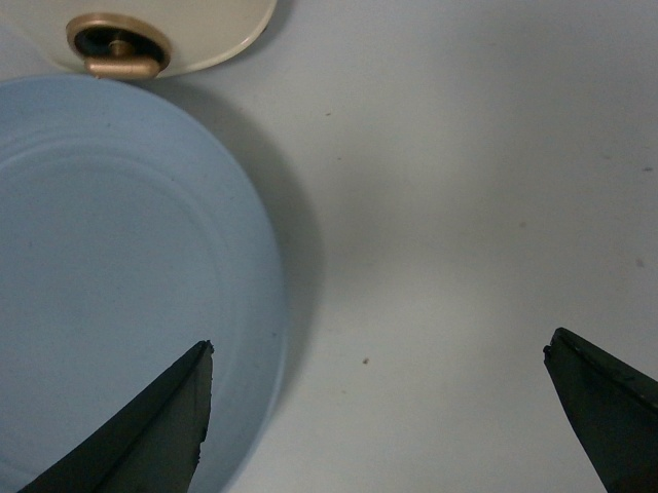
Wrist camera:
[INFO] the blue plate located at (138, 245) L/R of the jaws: left
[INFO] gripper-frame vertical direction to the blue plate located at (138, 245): down
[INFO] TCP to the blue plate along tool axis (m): 0.102
